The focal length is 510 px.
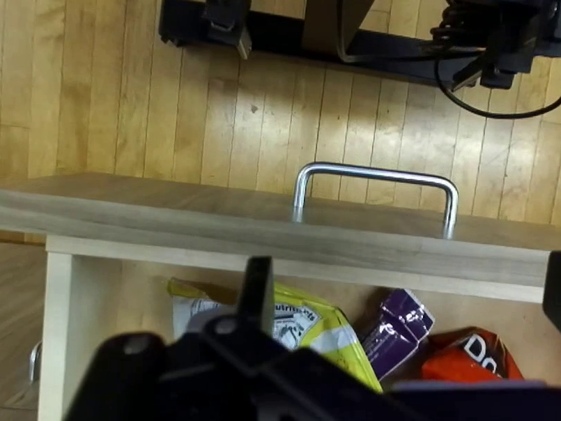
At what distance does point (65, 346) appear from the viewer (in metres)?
0.291

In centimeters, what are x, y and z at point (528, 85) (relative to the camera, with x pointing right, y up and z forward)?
(51.6, 26.1, 103.9)

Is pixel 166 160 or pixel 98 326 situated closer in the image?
pixel 98 326

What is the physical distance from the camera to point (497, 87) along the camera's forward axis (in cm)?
37.1

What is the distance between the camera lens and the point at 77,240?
0.273 m

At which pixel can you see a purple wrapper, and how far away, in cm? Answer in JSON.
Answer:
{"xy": [398, 330], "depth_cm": 36.3}

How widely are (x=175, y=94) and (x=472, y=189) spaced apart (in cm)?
64.3

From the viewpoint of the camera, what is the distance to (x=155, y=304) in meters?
0.379

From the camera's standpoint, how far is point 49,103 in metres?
1.042

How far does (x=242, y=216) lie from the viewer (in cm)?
26.8

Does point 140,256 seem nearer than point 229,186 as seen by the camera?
Yes

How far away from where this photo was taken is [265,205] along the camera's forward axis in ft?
1.006

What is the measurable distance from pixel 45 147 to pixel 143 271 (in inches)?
30.92

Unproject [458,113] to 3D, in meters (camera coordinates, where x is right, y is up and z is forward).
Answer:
(0.372, 0.203, 1.047)

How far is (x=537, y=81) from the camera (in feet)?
3.403

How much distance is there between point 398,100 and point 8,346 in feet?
2.671

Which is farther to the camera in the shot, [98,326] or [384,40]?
[384,40]

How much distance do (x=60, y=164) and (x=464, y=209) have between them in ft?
2.744
